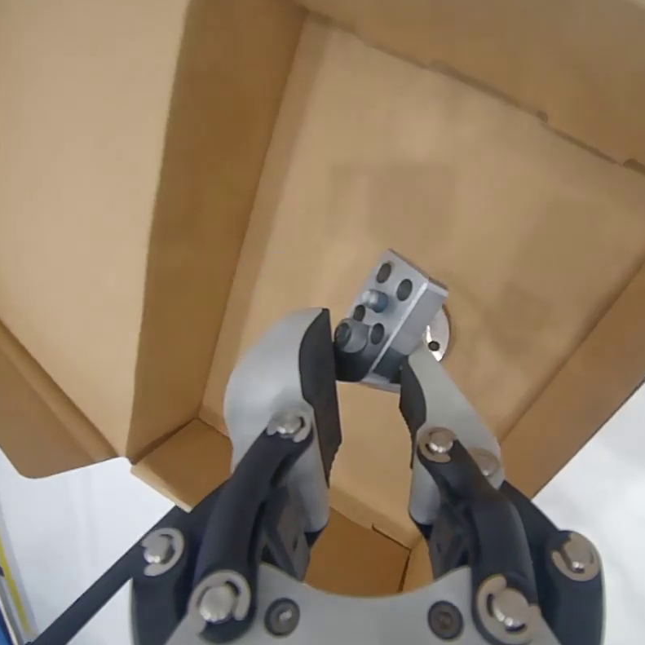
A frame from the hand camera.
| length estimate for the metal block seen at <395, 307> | 41 mm |
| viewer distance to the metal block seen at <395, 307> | 123 mm |
